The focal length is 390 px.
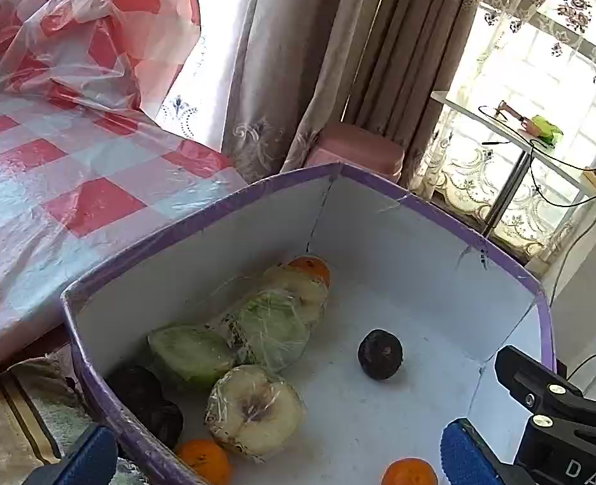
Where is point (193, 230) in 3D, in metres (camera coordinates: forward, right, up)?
(0.253, -0.068, 0.009)

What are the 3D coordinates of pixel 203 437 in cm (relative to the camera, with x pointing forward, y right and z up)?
(23.9, -6.5, -13.1)

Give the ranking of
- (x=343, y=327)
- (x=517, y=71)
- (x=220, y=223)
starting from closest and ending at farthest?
(x=220, y=223)
(x=343, y=327)
(x=517, y=71)

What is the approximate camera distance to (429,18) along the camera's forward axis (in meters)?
1.248

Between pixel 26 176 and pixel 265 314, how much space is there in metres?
0.220

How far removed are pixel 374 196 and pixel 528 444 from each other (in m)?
0.312

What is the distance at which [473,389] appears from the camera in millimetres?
344

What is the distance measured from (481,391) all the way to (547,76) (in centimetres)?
174.1

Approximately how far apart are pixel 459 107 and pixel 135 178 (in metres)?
1.025

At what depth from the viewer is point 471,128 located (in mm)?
1614

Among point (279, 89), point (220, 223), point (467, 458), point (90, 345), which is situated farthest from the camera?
point (279, 89)

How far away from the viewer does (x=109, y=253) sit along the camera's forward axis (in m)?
0.205

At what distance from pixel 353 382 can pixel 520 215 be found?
1.696 meters

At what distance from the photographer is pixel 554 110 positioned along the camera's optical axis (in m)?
1.471

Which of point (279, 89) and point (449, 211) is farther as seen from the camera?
point (449, 211)

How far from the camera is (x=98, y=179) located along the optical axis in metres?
0.266

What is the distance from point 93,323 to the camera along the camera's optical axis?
197mm

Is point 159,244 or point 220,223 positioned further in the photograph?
point 220,223

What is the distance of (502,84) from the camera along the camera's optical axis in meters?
1.556

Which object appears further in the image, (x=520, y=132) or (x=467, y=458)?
(x=520, y=132)

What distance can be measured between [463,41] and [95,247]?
148.7cm

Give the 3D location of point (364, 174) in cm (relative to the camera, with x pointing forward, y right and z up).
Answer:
(38.5, 6.6, 6.8)

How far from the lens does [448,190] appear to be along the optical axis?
181.3 cm
